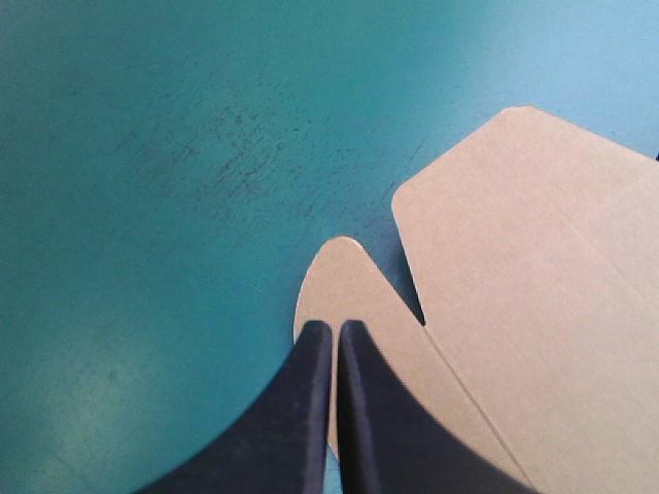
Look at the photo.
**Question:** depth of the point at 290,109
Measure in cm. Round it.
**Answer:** 51 centimeters

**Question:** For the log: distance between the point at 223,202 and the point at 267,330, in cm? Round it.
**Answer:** 13 centimeters

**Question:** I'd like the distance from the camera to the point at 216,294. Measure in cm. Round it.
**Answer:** 41 centimeters

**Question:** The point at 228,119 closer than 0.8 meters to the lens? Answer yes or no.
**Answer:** Yes

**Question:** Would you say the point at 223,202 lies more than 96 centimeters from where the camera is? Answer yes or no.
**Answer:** No

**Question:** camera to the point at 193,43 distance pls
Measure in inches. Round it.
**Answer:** 23 inches

